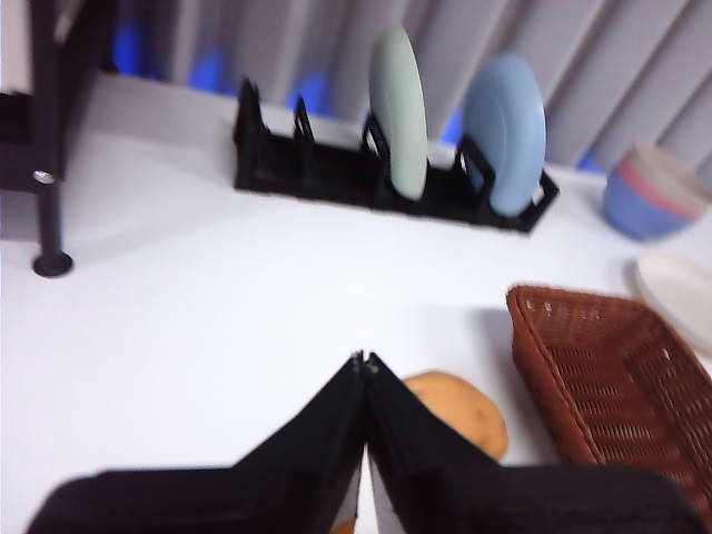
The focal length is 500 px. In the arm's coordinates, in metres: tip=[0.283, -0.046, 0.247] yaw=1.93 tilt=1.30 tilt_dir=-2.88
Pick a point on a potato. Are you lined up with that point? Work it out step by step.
Potato: pixel (456, 415)
Where the gripper would land if it went straight down: below the picture
Gap right in the picture ≈ 0.121 m
Gap up in the picture ≈ 0.126 m
Picture right, in the arm's axes = (cos(yaw), sin(yaw)) = (cos(1.93), sin(1.93)) = (-0.352, 0.936)
Picture up, in the arm's axes = (-sin(yaw), cos(yaw)) = (-0.936, -0.352)
Move = gap right × picture right + gap up × picture up = 0.121 × (-0.352, 0.936) + 0.126 × (-0.936, -0.352) = (-0.161, 0.069) m
Goal = tip + move = (0.283, -0.046) + (-0.161, 0.069) = (0.122, 0.023) m
Distance to move = √((-0.161)² + 0.069²) = 0.175 m
Lined up (within 0.02 m)? 0.175 ≥ 0.02, so no
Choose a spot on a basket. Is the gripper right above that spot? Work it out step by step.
Basket: pixel (617, 379)
Where the gripper would land if it went straight down: below the picture
Gap right in the picture ≈ 0.317 m
Gap up in the picture ≈ 0.230 m
Picture right, in the arm's axes = (cos(yaw), sin(yaw)) = (cos(1.93), sin(1.93)) = (-0.352, 0.936)
Picture up, in the arm's axes = (-sin(yaw), cos(yaw)) = (-0.936, -0.352)
Move = gap right × picture right + gap up × picture up = 0.317 × (-0.352, 0.936) + 0.230 × (-0.936, -0.352) = (-0.327, 0.216) m
Goal = tip + move = (0.283, -0.046) + (-0.327, 0.216) = (-0.044, 0.170) m
Distance to move = √((-0.327)² + 0.216²) = 0.392 m
Lined up (within 0.02 m)? 0.392 ≥ 0.02, so no
